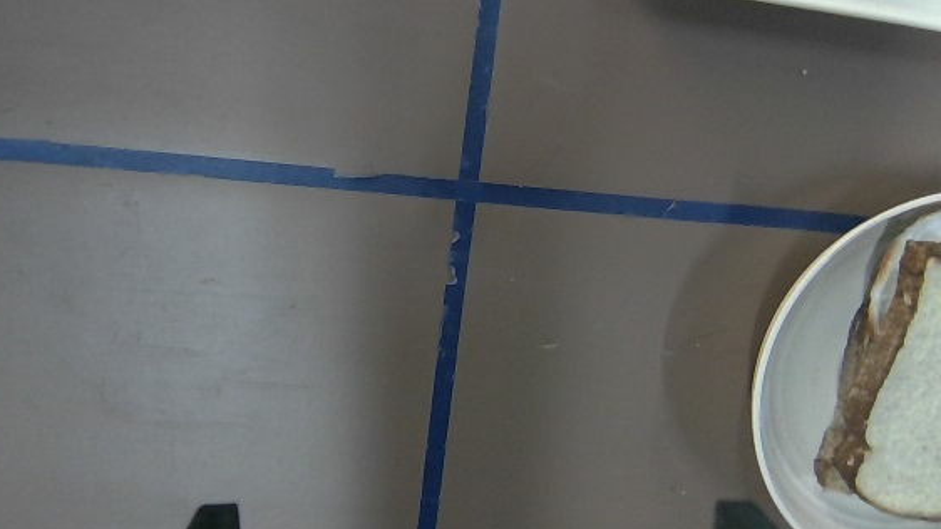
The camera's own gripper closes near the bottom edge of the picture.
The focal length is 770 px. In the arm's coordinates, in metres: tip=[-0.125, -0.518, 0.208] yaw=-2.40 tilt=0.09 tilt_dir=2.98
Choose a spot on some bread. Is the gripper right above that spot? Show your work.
Bread: at (879, 454)
Spot straight below the gripper: (410, 281)
Gap right in the picture ≈ 0.227 m
Gap up in the picture ≈ -0.084 m
Picture right, in the arm's axes = (cos(yaw), sin(yaw)) = (cos(-2.40), sin(-2.40)) = (-0.737, -0.675)
Picture up, in the arm's axes = (-sin(yaw), cos(yaw)) = (0.675, -0.737)
Move = gap right × picture right + gap up × picture up = 0.227 × (-0.737, -0.675) + (-0.084) × (0.675, -0.737) = (-0.224, -0.091) m
Goal = tip + move = (-0.125, -0.518) + (-0.224, -0.091) = (-0.349, -0.609) m
Distance to move = √((-0.224)² + (-0.091)²) = 0.242 m
Lined up (within 0.02 m)? 0.242 ≥ 0.02, so no
